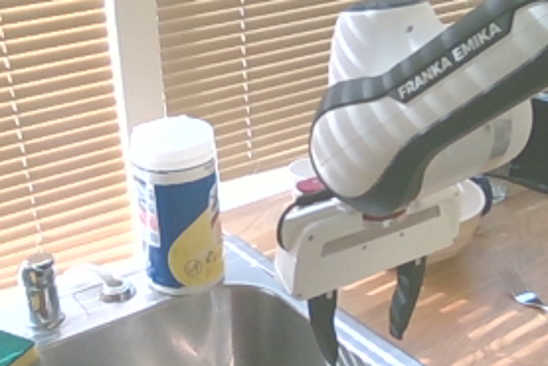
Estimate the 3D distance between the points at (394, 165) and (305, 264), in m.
0.193
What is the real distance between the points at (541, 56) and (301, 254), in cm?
30.4
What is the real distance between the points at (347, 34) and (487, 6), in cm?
19.7
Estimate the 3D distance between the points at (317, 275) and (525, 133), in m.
0.218
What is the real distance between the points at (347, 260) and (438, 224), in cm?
10.9
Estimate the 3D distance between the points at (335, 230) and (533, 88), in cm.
27.7
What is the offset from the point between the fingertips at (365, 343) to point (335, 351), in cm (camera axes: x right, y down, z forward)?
-3.5, 0.0, -3.4
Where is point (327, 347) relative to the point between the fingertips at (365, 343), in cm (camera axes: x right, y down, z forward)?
-4.3, -0.3, -3.2
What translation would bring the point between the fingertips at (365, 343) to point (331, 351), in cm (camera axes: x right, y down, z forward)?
-4.0, 0.0, -3.7
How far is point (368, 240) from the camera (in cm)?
71.7
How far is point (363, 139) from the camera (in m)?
0.529
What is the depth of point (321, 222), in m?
0.681
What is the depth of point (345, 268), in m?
0.714
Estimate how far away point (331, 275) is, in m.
0.708
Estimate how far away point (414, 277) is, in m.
0.777
